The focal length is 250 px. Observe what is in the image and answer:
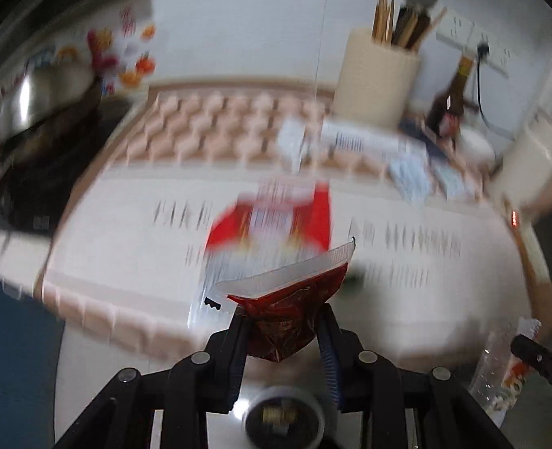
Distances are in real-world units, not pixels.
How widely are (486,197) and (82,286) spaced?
0.790 m

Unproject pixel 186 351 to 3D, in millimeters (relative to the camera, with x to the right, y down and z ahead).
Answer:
(-110, 151, 255)

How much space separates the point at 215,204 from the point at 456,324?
1.360 ft

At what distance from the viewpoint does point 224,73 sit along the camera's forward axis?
1.816ft

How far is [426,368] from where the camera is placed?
0.236m

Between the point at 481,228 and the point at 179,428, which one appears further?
the point at 481,228

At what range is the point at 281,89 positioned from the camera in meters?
0.570

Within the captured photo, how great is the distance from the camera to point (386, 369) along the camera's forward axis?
0.066 metres

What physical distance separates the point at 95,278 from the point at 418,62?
69.0 cm

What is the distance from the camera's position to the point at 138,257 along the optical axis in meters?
0.322

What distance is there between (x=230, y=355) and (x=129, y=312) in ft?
0.901

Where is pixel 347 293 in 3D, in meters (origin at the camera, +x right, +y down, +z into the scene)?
(0.092, 0.087, 0.297)

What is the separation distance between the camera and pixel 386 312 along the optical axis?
28.3 cm

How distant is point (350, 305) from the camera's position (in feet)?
0.944

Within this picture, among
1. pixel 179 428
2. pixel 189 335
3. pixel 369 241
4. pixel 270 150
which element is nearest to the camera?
pixel 179 428

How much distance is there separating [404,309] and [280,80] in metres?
0.587

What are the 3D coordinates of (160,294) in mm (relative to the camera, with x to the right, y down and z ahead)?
(-154, 90, 292)

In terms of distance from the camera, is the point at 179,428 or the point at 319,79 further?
the point at 319,79

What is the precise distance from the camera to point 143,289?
294 mm

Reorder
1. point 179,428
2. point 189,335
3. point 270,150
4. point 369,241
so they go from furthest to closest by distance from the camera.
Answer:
point 270,150, point 369,241, point 189,335, point 179,428

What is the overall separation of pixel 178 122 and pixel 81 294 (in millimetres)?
424

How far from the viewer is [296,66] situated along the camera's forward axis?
52.8 cm

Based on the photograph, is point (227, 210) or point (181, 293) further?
point (227, 210)
